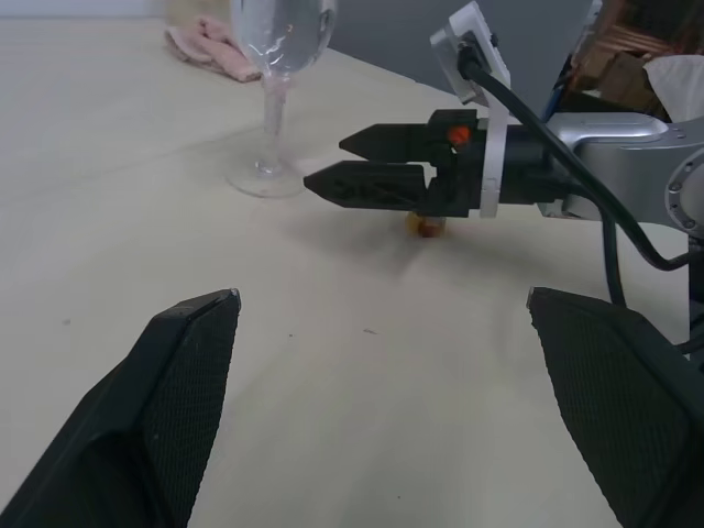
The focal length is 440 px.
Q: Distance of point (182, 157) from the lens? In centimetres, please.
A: From where the picture was taken, point (182, 157) is about 35.8cm away.
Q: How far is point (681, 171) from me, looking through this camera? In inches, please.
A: Seen from the camera, point (681, 171) lies at a depth of 9.0in.
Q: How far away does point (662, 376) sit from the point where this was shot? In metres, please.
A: In this image, the depth of point (662, 376) is roughly 0.063m.
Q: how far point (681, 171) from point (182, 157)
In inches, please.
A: In the real scene, point (681, 171) and point (182, 157) are separated by 13.5in, point to point.
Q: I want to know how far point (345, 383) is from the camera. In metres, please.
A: Point (345, 383) has a depth from the camera of 0.218m.
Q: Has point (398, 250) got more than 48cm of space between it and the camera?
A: No
